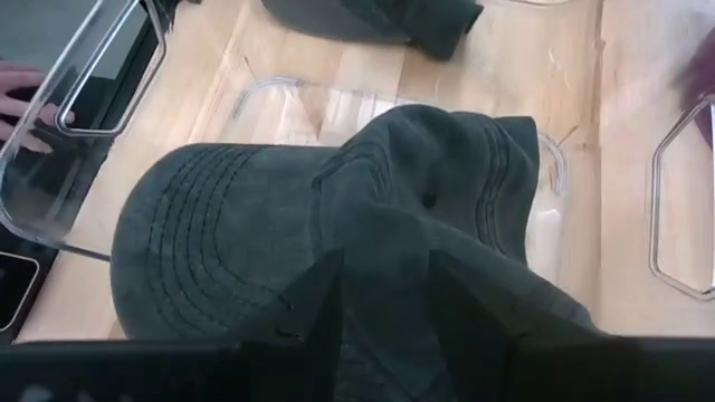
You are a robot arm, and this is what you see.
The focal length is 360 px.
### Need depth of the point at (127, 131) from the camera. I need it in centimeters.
26.3 centimeters

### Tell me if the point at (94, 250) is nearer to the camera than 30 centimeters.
yes

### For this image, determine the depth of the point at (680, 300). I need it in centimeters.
20.6 centimeters

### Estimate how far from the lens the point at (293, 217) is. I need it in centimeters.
12.7 centimeters

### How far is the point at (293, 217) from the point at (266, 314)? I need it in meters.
0.064 meters

